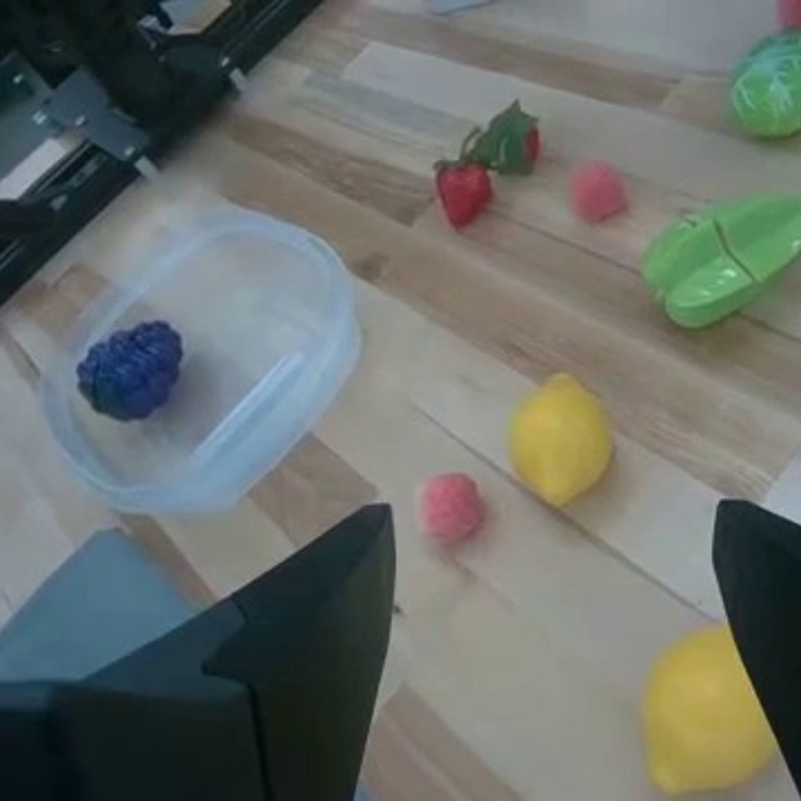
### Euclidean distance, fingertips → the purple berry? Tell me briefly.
The gap between the jaw tips and the purple berry is about 35.9 cm.

